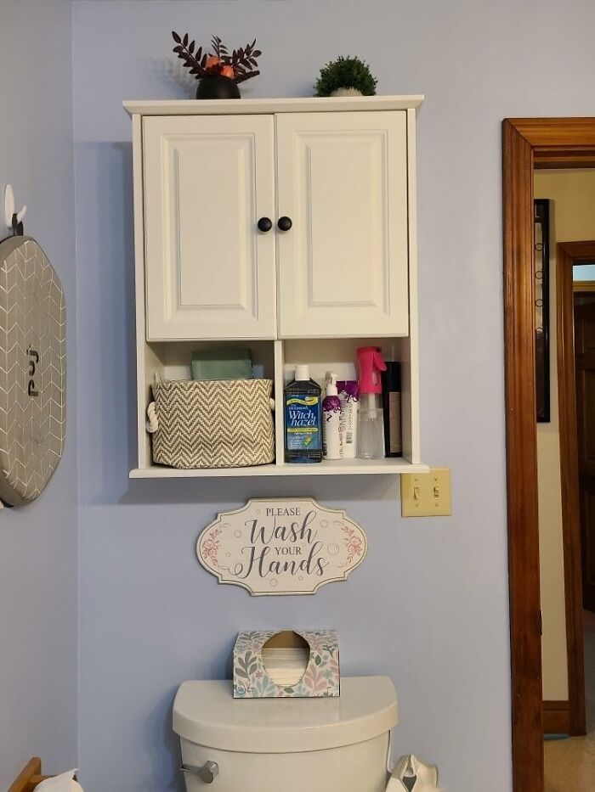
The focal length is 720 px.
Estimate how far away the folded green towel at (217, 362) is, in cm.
147.7
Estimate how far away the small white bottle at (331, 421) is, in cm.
145.1
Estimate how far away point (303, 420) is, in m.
1.398
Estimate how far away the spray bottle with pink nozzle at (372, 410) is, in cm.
145.9
